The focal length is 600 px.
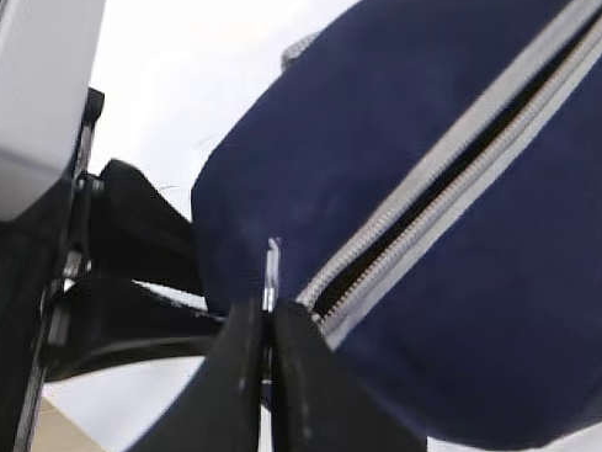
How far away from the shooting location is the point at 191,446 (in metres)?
0.07

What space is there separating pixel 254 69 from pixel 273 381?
383 mm

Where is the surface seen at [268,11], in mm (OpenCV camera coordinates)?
(-26, -170, 478)

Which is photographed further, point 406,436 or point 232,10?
point 232,10

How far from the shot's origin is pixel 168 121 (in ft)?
1.49

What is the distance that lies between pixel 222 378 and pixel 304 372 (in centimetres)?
1.2

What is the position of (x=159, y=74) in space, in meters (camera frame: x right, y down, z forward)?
(-0.112, -0.119, 0.470)

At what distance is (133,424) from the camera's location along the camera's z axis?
375 millimetres

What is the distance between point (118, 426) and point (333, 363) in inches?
12.75

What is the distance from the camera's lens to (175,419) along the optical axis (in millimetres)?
78

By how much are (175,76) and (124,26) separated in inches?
2.87

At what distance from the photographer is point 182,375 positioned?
382 mm

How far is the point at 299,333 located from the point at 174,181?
347mm

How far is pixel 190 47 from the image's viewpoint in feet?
1.56

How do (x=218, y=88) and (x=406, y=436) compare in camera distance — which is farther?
(x=218, y=88)

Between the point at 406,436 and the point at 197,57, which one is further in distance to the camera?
the point at 197,57

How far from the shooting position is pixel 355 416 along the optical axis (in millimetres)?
79

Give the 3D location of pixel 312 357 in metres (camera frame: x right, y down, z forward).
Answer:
(0.002, 0.020, 0.094)

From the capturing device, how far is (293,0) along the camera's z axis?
0.48 meters

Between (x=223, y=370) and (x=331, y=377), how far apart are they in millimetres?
16

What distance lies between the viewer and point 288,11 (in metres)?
0.47
